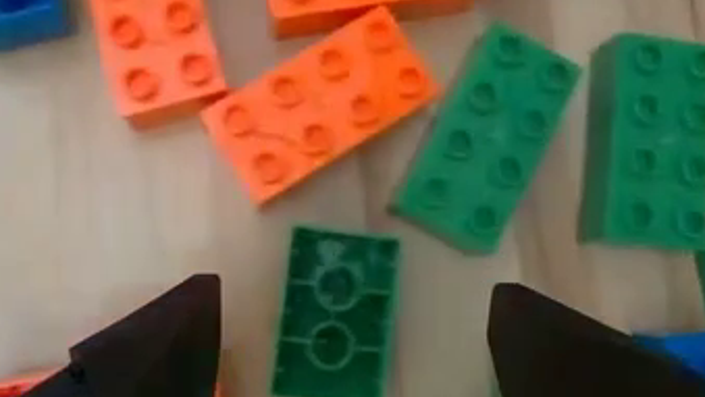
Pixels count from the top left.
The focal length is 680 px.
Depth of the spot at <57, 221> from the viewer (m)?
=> 0.197 metres
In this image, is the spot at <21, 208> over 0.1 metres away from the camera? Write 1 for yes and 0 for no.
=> 1
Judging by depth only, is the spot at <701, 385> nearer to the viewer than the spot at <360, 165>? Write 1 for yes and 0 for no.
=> 1
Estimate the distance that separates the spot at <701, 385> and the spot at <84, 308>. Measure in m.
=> 0.170 metres
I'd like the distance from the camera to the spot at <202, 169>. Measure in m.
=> 0.204 metres
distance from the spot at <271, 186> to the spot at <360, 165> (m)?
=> 0.035 metres
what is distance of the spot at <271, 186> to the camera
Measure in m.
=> 0.188 metres
